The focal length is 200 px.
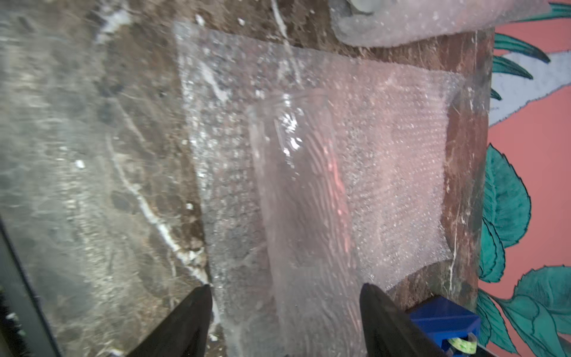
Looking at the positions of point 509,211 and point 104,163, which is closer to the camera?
point 104,163

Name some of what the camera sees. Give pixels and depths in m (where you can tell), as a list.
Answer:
- flat bubble wrap sheet (401, 154): 0.302 m
- clear glass vase (309, 200)

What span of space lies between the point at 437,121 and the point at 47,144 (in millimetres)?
475

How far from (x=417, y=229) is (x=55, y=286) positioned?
0.45m

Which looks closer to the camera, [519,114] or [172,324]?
[172,324]

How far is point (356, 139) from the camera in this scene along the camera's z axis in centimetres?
25.3

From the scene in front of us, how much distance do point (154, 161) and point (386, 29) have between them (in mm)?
229

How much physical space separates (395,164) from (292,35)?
0.22 metres

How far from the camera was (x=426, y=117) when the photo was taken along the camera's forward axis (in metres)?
0.33

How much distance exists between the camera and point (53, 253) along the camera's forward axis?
13.0 cm

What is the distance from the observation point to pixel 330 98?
0.746ft

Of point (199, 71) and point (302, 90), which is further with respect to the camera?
point (302, 90)

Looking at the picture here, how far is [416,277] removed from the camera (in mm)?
365

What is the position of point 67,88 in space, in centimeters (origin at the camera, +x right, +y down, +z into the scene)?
(-13.6, -5.5, 12.6)

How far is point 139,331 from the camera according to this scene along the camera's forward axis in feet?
0.52

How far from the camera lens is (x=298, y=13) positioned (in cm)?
19.9

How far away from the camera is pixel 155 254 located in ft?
0.52

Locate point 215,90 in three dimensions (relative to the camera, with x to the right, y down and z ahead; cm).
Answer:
(-5.7, -7.2, 16.8)
